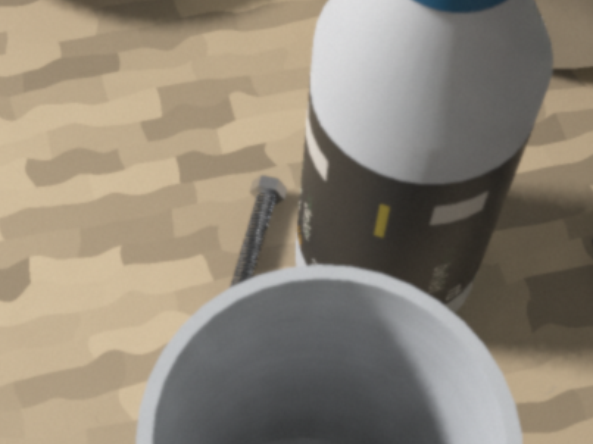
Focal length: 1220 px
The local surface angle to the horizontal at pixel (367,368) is 90 degrees.
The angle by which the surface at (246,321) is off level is 90 degrees.
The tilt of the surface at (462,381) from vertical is 0 degrees.
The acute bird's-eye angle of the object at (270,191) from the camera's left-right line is 77 degrees.
